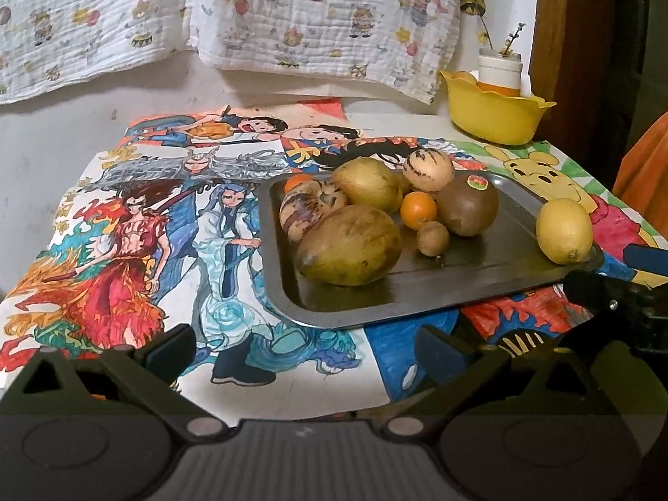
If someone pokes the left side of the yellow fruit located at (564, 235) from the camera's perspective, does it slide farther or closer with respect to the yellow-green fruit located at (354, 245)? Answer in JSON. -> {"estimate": "farther"}
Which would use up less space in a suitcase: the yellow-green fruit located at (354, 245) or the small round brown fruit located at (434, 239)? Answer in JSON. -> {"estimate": "the small round brown fruit"}
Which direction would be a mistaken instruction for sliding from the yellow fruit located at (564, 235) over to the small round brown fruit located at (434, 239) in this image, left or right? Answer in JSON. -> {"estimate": "right"}
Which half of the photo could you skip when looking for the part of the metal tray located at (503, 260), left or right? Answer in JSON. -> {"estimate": "left"}
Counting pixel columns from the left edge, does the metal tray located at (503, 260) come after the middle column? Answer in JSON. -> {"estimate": "yes"}
